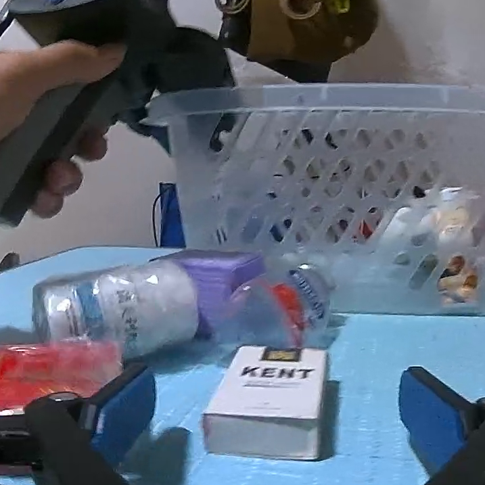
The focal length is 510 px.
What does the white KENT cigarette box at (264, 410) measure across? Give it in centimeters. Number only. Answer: 3
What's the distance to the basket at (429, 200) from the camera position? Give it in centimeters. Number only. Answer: 27
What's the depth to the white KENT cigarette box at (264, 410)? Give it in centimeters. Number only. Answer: 15
